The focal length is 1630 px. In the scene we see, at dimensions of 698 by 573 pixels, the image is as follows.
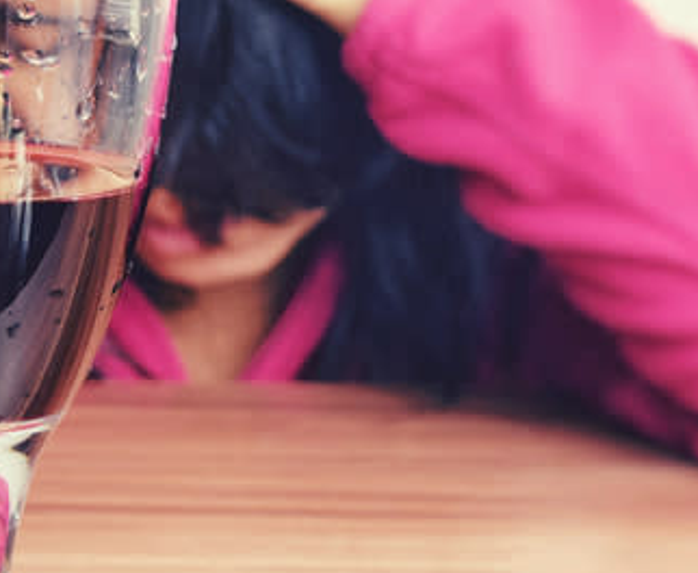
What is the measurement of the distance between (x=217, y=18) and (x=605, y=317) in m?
0.31

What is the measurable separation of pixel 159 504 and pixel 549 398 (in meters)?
0.34

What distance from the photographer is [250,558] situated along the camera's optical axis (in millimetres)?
645

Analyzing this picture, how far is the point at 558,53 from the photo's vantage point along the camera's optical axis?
3.17 ft

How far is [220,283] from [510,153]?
0.39 m

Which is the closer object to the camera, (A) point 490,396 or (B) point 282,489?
(B) point 282,489

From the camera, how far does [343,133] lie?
1.15 meters

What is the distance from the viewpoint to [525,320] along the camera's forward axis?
50.2 inches

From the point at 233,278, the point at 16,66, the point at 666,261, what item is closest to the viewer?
the point at 16,66

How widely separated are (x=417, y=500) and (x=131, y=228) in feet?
1.07

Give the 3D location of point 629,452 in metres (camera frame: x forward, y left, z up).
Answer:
(0.87, -0.15, -0.09)

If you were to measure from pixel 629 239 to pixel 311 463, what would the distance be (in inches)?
10.0

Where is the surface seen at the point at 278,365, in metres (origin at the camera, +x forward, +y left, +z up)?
(1.25, 0.05, -0.06)

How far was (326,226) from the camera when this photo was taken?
127 cm

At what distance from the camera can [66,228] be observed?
42cm

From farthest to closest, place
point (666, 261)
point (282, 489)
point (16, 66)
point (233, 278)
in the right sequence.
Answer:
point (233, 278)
point (666, 261)
point (282, 489)
point (16, 66)

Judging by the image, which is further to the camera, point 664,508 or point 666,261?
point 666,261

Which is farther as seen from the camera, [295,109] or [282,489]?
[295,109]

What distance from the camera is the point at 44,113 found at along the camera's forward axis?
41 cm

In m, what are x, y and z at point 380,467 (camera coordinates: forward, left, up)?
(0.79, -0.02, -0.09)

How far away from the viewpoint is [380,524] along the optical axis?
2.31 feet

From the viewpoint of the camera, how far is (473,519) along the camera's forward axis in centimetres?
72

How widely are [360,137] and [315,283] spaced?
142mm
